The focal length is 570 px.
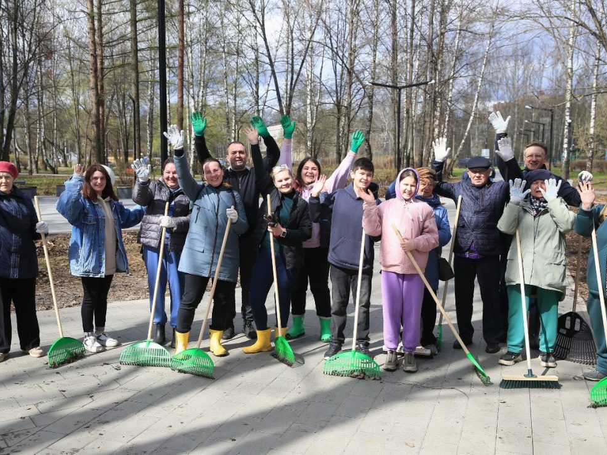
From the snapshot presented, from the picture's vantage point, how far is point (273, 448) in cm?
343

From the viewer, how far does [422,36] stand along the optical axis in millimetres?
24584

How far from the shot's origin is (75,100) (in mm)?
41537

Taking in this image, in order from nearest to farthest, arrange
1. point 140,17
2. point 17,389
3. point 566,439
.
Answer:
1. point 566,439
2. point 17,389
3. point 140,17

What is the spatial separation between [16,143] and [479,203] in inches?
1700

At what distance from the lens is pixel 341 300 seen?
5010 mm

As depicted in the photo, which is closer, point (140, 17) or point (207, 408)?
point (207, 408)

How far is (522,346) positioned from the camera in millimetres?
5065

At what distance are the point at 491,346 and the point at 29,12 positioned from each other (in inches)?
686

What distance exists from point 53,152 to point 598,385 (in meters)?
48.6

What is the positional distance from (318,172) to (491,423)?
2857 millimetres

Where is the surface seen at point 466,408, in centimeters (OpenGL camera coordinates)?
(117, -130, -406)

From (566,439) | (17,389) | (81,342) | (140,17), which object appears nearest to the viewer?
(566,439)

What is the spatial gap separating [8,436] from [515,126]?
2373 inches

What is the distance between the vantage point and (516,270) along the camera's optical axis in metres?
4.95

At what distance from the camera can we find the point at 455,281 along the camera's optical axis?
5.36m

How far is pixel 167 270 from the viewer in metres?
5.42

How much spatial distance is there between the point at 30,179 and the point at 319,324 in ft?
97.6

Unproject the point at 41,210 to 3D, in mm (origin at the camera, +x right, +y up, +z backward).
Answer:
(-8085, 538, -17427)

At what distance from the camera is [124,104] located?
140ft

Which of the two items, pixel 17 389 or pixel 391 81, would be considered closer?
pixel 17 389

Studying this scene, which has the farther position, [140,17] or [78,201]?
[140,17]

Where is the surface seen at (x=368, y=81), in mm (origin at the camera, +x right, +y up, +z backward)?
(2953, 6611, -25631)
